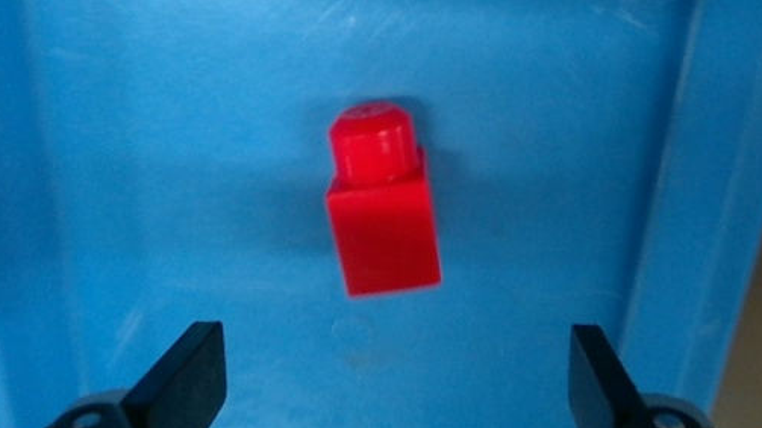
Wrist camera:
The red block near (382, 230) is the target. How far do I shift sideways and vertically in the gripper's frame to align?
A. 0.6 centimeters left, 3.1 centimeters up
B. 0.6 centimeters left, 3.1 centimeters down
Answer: A
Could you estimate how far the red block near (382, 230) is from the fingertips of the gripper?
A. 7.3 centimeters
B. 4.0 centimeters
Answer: B
